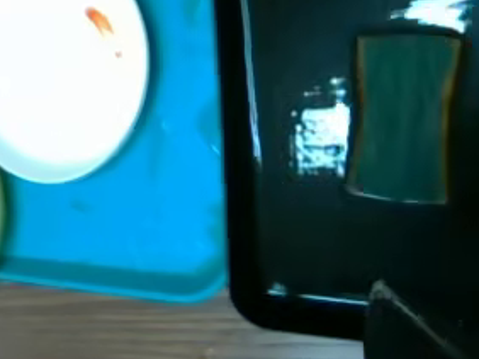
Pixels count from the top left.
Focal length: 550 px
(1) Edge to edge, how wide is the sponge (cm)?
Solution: Just about 5.1 cm.
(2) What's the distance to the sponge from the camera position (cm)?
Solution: 31.1 cm, roughly.
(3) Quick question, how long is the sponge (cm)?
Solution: Approximately 10.0 cm.
